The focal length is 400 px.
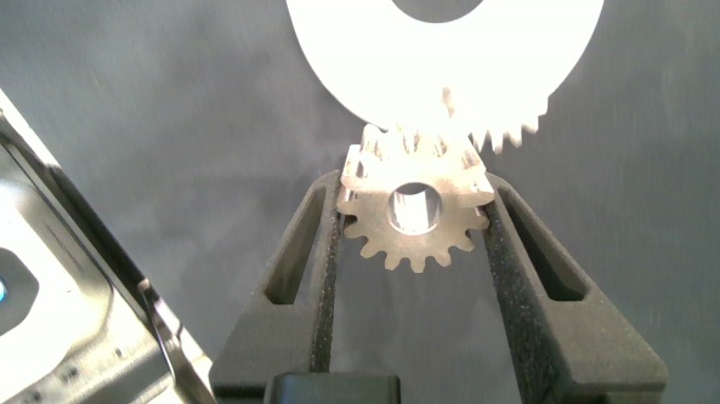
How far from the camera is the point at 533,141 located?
0.613 ft

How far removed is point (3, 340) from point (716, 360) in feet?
1.486

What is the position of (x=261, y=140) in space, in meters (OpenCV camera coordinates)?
(-0.050, -0.032, 0.203)

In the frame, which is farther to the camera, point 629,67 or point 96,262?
point 96,262

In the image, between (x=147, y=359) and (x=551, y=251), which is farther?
(x=147, y=359)

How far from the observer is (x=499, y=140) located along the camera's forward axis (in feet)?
0.509

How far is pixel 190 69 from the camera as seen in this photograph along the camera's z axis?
19.7cm

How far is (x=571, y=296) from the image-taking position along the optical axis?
0.080 meters

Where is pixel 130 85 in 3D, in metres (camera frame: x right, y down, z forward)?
(-0.116, -0.059, 0.201)

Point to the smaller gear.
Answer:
[412,214]

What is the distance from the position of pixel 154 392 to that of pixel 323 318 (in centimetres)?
29.5

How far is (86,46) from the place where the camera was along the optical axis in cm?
19.8

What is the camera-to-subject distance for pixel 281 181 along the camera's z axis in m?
0.207

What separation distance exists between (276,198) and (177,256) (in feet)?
0.224

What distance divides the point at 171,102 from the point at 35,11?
76 millimetres

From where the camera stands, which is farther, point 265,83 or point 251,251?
point 251,251

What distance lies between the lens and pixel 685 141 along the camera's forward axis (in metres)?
0.179

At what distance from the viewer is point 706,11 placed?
0.543ft
